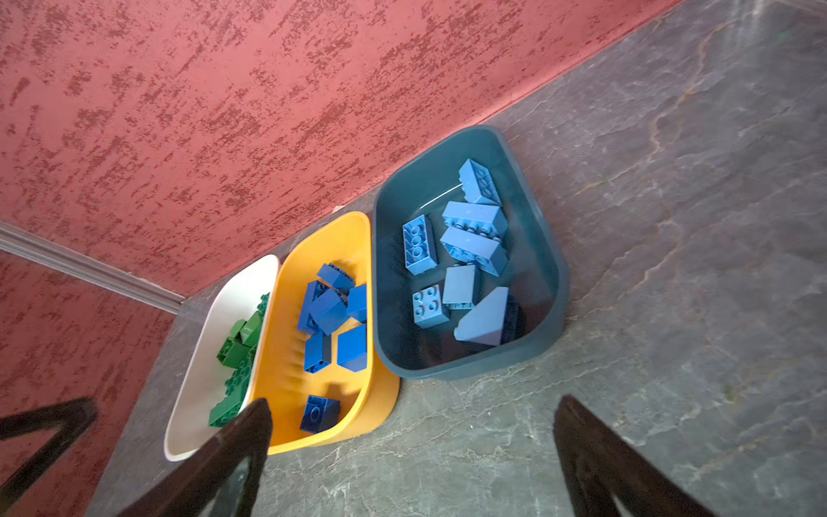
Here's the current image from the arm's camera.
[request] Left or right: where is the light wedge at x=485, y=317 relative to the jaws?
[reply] right
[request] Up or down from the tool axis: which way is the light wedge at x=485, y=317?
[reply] down
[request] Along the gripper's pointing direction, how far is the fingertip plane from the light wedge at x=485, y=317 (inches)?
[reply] 5.1 in
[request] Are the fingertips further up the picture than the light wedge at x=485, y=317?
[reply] no
